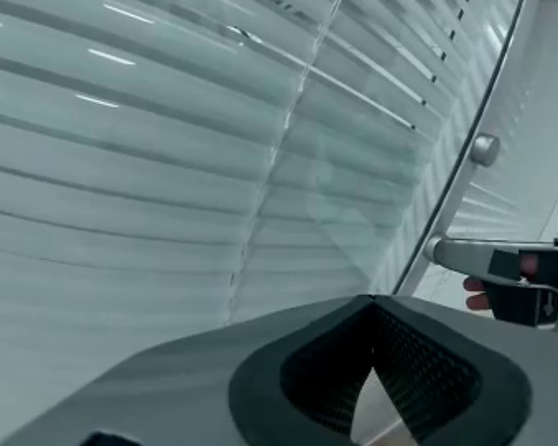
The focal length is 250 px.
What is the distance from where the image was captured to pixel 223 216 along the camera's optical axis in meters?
0.162

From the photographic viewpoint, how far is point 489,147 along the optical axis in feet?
0.539

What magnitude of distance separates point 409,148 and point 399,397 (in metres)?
0.187

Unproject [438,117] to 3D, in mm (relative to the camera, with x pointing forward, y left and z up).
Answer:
(184, -145, 98)

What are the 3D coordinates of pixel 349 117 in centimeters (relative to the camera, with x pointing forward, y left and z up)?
(15.8, -4.6, 7.3)

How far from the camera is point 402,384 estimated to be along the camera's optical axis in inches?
3.33

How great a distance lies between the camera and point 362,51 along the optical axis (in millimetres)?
134

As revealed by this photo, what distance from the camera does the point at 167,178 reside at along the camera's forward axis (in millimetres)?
138

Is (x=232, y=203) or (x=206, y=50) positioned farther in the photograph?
(x=232, y=203)

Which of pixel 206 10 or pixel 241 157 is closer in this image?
pixel 206 10

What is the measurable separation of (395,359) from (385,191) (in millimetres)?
153

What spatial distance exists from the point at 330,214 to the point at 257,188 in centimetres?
6.4

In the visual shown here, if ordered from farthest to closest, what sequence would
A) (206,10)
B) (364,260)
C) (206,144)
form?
(364,260) → (206,144) → (206,10)

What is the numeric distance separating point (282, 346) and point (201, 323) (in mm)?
143

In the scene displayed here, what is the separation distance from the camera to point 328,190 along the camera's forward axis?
0.182m

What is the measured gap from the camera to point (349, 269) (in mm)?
231

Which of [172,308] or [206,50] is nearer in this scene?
[206,50]

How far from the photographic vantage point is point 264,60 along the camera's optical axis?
122mm

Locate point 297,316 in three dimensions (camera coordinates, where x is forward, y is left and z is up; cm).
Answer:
(9.4, -0.5, -3.5)

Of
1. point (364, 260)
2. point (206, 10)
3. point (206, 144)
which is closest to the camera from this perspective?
point (206, 10)

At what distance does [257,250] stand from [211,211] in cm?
4.6

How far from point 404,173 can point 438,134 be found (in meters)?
0.057

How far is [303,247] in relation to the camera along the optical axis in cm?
20.0
